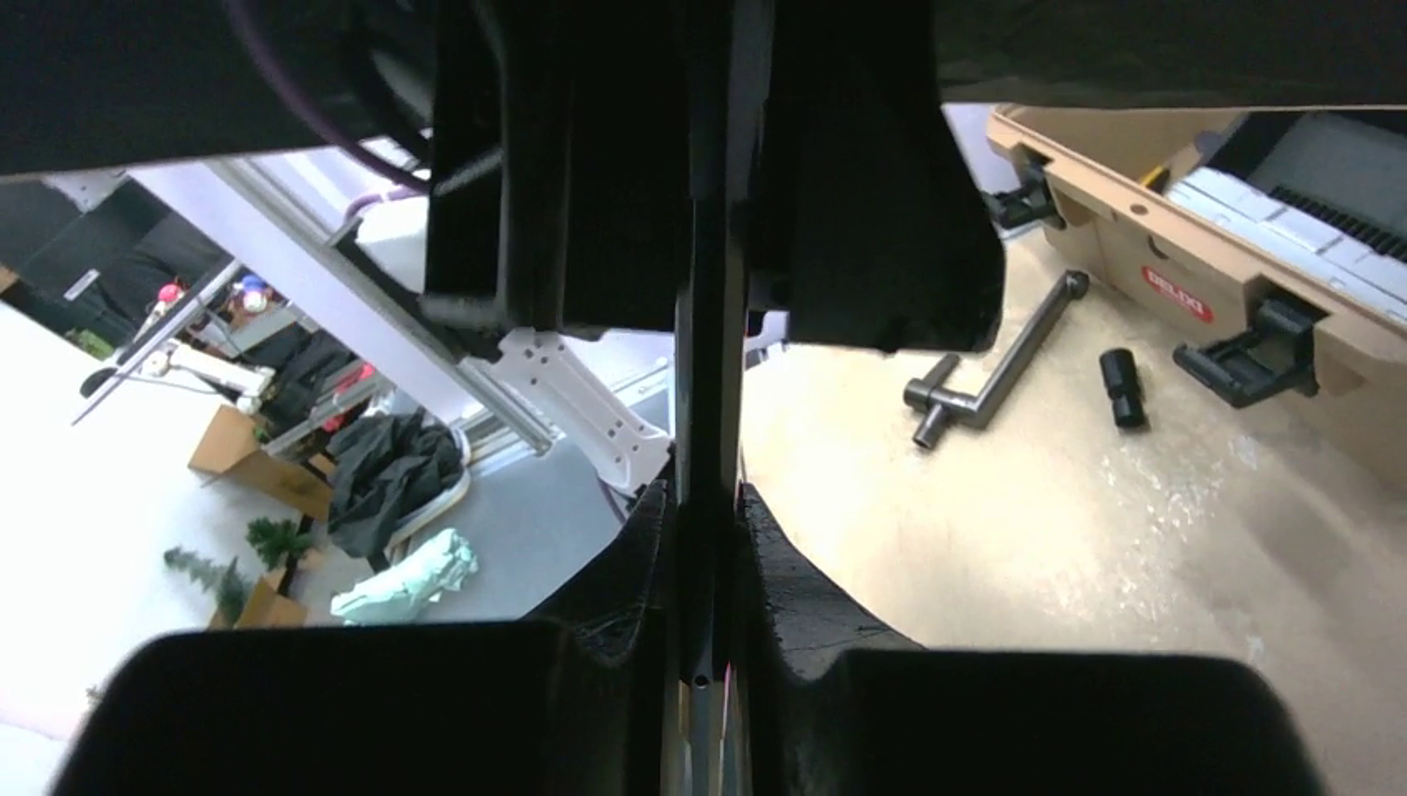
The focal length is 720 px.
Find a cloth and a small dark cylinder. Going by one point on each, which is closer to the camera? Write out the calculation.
Cloth: pixel (397, 456), depth ~ 101.8 cm
Small dark cylinder: pixel (1115, 360), depth ~ 61.9 cm
Compare the depths: 61.9 < 101.8
Closer: small dark cylinder
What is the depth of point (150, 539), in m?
2.383
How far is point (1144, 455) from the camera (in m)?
0.584
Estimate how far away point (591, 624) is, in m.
0.081
